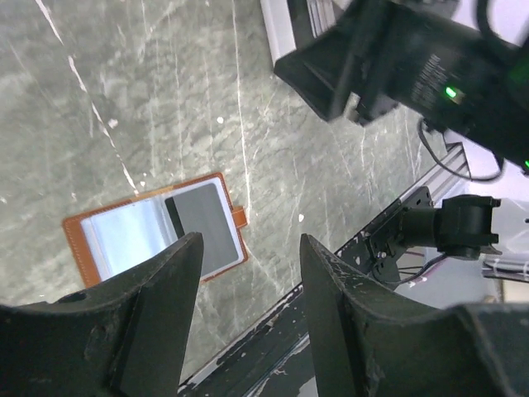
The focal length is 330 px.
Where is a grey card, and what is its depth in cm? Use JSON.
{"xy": [198, 219], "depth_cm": 32.4}
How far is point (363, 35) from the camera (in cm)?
19.5
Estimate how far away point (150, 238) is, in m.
0.299
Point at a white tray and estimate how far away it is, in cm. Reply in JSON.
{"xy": [289, 21], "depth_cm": 41.1}
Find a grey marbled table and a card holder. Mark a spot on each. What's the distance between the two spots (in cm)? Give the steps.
Grey marbled table: at (165, 100), depth ≈ 32.3 cm
Card holder: at (153, 236), depth ≈ 30.0 cm
Offset in the image plane ≈ 13.3 cm
Depth offset = 32.3 − 30.0 = 2.3 cm
Total distance = √(offset in the image plane² + depth offset²) = √(13.3² + 2.3²) = 13.5 cm
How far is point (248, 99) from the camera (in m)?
0.381
